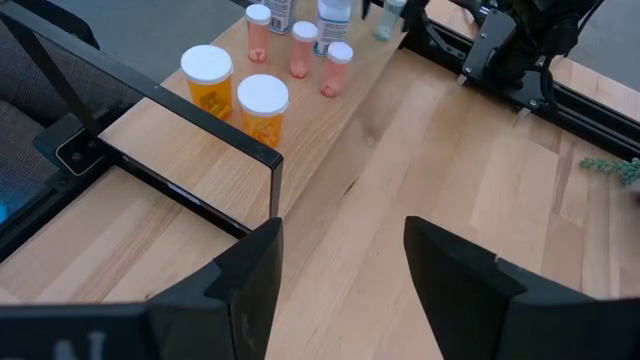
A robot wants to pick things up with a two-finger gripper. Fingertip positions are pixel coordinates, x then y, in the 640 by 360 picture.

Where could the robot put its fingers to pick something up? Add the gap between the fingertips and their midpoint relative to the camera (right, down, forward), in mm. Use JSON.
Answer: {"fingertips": [[314, 66], [354, 77]], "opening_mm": 47, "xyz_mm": [16, -120, 368]}

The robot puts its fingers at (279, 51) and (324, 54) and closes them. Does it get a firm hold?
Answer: Yes

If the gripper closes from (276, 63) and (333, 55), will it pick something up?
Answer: No

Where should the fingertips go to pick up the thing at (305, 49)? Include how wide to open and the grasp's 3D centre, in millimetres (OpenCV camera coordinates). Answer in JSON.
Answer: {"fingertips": [[282, 47], [322, 55]], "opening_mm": 47, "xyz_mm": [-20, -146, 372]}

